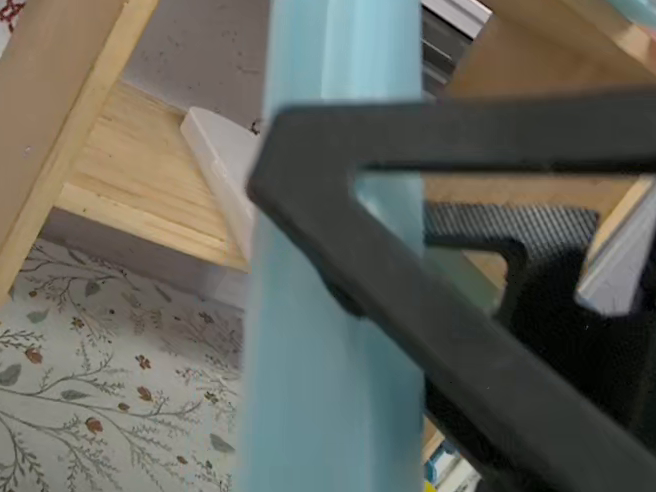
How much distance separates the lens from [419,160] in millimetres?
104

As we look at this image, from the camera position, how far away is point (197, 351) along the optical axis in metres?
0.676

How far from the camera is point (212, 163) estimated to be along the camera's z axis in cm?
46.4

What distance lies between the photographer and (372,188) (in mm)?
111

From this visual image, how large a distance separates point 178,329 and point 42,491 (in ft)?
0.820

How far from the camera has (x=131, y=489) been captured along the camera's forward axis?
1.636 feet

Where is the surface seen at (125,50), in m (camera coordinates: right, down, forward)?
(-0.097, -0.087, 0.301)

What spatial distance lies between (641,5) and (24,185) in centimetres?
33.8

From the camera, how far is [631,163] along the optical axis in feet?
0.333

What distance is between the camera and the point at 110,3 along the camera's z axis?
305mm

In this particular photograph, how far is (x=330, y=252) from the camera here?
101 mm

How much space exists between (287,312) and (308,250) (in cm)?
1.6

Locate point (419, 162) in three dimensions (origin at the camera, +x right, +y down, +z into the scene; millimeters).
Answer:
(13, -12, 104)

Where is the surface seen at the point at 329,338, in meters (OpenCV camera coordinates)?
(-0.001, 0.013, 0.113)

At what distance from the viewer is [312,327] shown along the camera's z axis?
0.374 feet
